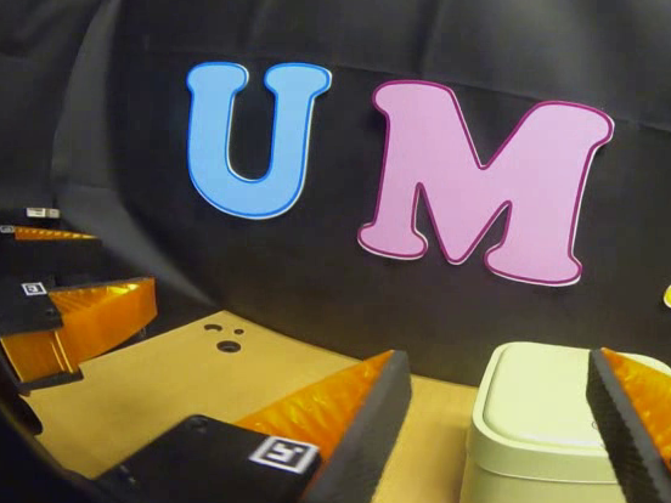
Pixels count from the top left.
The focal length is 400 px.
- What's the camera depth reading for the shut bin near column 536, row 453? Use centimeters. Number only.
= 20.9
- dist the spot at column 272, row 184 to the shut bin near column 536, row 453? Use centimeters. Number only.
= 57.3
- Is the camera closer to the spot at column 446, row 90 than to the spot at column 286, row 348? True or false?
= True.
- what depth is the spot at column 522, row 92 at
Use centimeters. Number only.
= 43.6
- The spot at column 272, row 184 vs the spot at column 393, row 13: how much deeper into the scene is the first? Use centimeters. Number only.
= 17.4
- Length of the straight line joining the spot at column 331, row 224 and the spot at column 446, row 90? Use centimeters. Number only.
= 29.8
